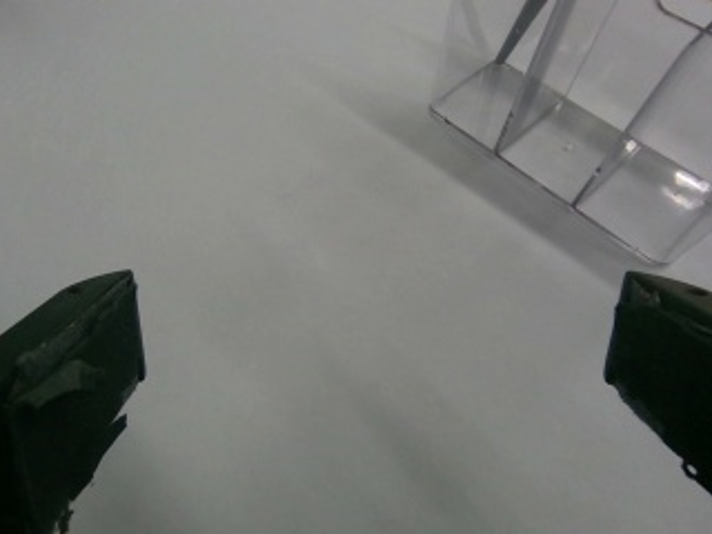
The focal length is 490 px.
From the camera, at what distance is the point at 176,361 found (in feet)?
0.571

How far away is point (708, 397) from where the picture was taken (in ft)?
0.238

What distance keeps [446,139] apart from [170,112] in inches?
5.38

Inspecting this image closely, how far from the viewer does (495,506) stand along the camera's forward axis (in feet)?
0.514

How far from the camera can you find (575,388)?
17.7 cm

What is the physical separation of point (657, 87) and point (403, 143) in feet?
0.340

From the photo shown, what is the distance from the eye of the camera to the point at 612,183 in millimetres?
217

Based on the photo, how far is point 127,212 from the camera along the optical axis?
20.5 cm

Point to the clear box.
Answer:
(599, 123)

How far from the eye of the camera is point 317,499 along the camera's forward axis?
0.507 feet

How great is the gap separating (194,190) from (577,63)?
0.521 feet

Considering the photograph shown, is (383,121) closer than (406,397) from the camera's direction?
No

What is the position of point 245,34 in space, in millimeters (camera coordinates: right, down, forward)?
(-62, -131, 268)

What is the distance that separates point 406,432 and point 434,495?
21 millimetres

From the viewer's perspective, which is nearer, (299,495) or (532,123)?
(299,495)

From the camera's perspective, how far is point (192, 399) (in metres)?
0.168

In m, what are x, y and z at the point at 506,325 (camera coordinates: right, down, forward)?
(0.057, 0.022, 0.188)

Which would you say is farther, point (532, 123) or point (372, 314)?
point (532, 123)
